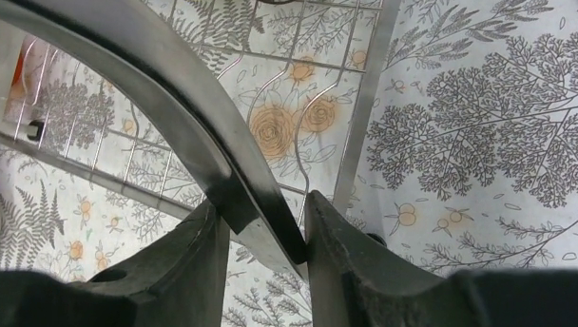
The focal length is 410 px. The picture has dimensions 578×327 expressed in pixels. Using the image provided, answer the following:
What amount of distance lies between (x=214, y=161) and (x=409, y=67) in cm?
22.0

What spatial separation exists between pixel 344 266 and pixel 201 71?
0.177ft

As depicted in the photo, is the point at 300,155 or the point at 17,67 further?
the point at 17,67

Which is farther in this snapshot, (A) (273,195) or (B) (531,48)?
(B) (531,48)

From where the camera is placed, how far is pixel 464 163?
0.887ft

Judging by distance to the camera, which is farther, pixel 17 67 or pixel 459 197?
pixel 17 67

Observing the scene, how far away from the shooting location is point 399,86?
0.953 ft

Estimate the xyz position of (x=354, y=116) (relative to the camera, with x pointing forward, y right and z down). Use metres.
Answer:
(0.302, 0.047, -0.034)

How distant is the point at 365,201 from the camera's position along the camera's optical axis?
0.962 ft

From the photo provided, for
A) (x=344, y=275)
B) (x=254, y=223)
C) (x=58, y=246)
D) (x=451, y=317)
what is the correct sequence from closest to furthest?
(x=451, y=317)
(x=344, y=275)
(x=254, y=223)
(x=58, y=246)

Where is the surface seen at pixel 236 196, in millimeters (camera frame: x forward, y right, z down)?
(117, -15, 9)

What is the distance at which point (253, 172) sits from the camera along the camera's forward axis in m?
0.113

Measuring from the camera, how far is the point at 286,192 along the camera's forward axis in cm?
31.8

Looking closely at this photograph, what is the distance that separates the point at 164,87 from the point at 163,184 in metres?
0.292

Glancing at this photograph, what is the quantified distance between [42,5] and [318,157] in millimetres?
252

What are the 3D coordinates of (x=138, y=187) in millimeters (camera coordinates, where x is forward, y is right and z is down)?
(376, -140, 22)

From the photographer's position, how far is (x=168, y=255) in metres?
0.086

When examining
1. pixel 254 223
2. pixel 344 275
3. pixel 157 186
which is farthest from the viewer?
pixel 157 186

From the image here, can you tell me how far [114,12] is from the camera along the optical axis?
0.076 m

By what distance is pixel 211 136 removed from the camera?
10.0cm

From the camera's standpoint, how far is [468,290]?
34 millimetres

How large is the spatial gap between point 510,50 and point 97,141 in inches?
14.36

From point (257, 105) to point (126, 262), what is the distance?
0.261m
